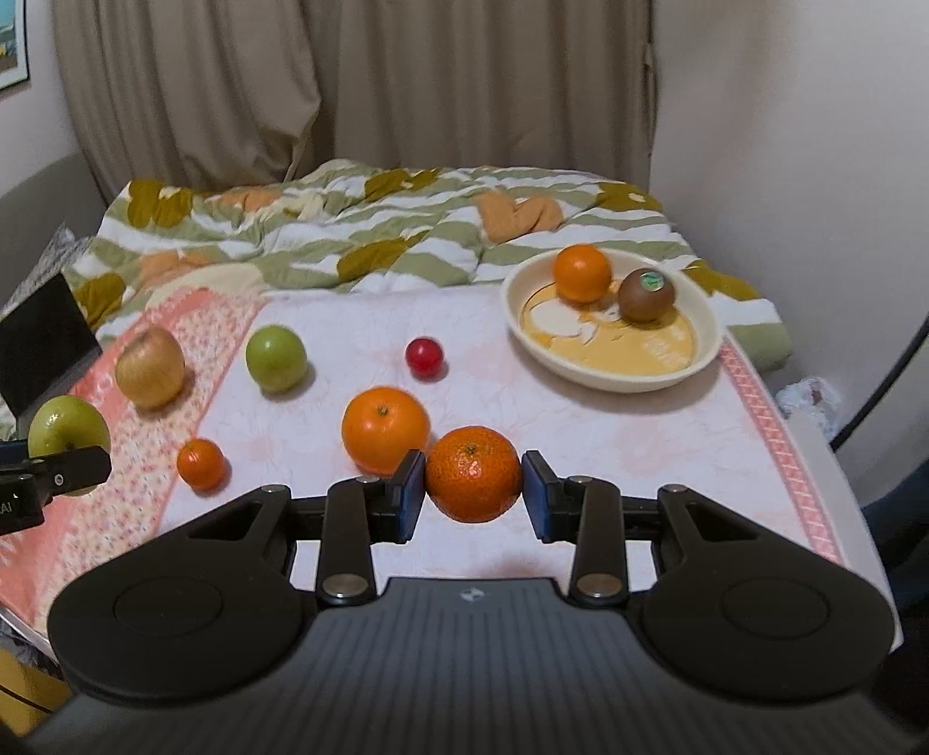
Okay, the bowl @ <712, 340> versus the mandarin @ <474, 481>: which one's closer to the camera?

The mandarin

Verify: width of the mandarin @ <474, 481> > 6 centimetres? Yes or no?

No

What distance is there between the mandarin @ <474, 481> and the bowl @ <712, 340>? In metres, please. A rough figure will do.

About 0.30 metres

